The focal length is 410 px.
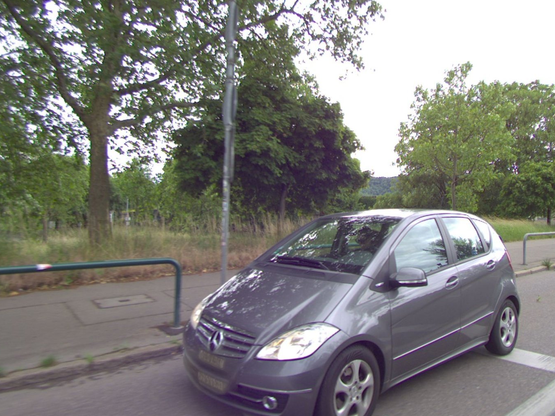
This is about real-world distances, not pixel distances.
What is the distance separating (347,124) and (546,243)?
42.9 feet

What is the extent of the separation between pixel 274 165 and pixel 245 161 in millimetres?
732

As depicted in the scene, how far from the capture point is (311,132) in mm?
11669

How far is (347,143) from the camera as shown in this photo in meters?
11.0

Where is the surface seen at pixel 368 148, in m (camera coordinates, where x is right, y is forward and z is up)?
(2.56, 11.24, 1.62)

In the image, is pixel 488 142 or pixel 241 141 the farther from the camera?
pixel 488 142

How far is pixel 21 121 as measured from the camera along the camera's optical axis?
17613mm

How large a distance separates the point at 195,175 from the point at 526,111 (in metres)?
31.5

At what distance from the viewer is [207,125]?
1042cm

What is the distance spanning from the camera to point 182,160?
9.99m

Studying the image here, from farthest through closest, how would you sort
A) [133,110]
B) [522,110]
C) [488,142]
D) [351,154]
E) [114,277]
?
1. [522,110]
2. [488,142]
3. [351,154]
4. [133,110]
5. [114,277]

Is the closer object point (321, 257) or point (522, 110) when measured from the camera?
point (321, 257)

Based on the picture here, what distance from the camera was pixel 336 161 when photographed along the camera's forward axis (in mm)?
11819

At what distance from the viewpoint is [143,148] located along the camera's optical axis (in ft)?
55.3

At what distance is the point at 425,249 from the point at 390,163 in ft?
114

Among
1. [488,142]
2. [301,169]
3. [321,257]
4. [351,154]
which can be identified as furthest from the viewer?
[488,142]

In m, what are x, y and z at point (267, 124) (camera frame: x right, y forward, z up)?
(-0.25, 10.21, 2.02)

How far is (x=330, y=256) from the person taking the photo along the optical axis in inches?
189

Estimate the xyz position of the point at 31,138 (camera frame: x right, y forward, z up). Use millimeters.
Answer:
(-8805, 15050, 2394)

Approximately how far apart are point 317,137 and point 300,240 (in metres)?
6.64

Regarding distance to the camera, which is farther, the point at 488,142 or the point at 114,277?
the point at 488,142

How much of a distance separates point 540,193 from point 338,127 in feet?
73.0

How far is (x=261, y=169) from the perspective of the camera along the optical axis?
36.1 feet
